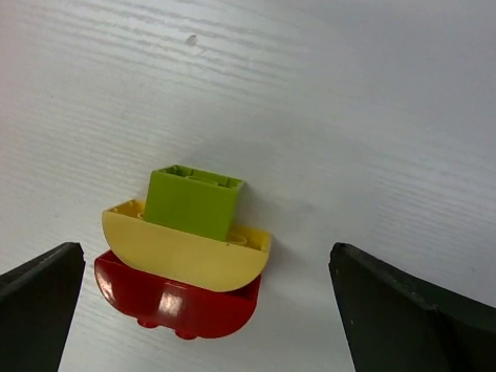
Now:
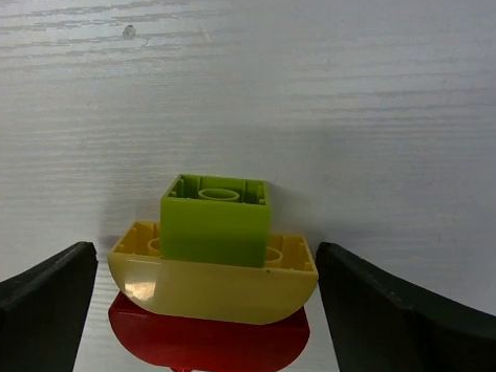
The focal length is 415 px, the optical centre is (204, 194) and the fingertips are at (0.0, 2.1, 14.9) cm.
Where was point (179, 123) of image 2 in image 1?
[206, 123]
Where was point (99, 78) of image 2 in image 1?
[156, 67]
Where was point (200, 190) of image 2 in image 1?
[188, 176]
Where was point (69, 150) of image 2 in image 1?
[113, 116]
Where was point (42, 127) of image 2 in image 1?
[98, 91]
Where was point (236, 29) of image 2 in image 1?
[275, 65]
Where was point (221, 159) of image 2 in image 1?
[229, 163]
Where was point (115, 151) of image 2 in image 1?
[148, 128]
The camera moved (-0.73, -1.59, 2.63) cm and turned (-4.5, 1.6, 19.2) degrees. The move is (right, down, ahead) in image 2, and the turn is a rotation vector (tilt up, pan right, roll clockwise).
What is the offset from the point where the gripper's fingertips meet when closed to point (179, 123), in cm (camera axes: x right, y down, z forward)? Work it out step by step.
Same point in image 1: (206, 123)
Lens distortion: small
Without the rotation = (206, 123) rotated by (4.5, -1.6, -19.2) degrees = (165, 95)
Parallax in y = 95 - 123 = -28 px
Pixels from centre = 95 - 194 = -99 px
Depth = (focal length * move down - pixels from centre * move ahead) / parallax = (415 * (-1.59) - (-99) * 2.63) / (-28) = (-659.85 - (-260.37)) / (-28) = -399.48 / (-28) = 14.3 cm
Right of the camera = (x - centre x) * depth / focal length = (179 - 204) * 14.3 / 415 = -0.9 cm
Down from the camera = (y - centre y) * depth / focal length = (123 - 194) * 14.3 / 415 = -2.4 cm
Offset = (right, down, depth) - fingertips = (-0.9, -2.4, 14.3) - (0.0, 2.1, 14.9) = (-0.9, -4.5, -0.6) cm
Between the fingers? no
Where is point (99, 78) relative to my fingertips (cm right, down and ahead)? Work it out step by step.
Same point in image 1: (156, 67)
Lens distortion: small
Without the rotation = (156, 67) rotated by (4.5, -1.6, -19.2) degrees = (97, 56)
Parallax in y = 56 - 78 = -22 px
Pixels from centre = 56 - 194 = -138 px
Depth = (focal length * move down - pixels from centre * move ahead) / parallax = (415 * (-1.59) - (-138) * 2.63) / (-22) = (-659.85 - (-362.94)) / (-22) = -296.91 / (-22) = 13.5 cm
Right of the camera = (x - centre x) * depth / focal length = (99 - 204) * 13.5 / 415 = -3.4 cm
Down from the camera = (y - centre y) * depth / focal length = (78 - 194) * 13.5 / 415 = -3.8 cm
Offset = (right, down, depth) - fingertips = (-3.4, -3.8, 13.5) - (0.0, 2.1, 14.9) = (-3.4, -5.9, -1.4) cm
Between the fingers? no
